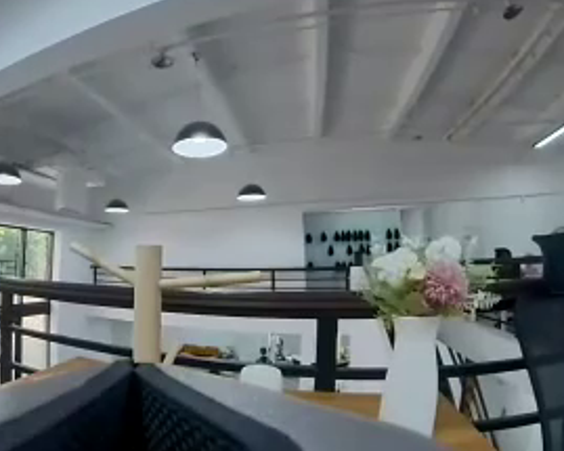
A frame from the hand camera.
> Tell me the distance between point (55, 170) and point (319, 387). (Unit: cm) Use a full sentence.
The distance separating point (55, 170) and point (319, 387) is roughly 465.0 centimetres.
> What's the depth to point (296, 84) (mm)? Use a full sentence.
The z-distance from the camera to point (296, 84) is 4633 millimetres.
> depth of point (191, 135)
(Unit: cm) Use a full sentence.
From the viewpoint of this photo, point (191, 135) is 258.5 centimetres away.
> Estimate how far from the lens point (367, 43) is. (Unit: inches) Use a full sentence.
The z-distance from the camera to point (367, 43) is 153.0 inches.
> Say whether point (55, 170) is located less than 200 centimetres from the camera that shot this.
No
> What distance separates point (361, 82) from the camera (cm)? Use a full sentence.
From where the picture was taken, point (361, 82) is about 480.0 centimetres away.
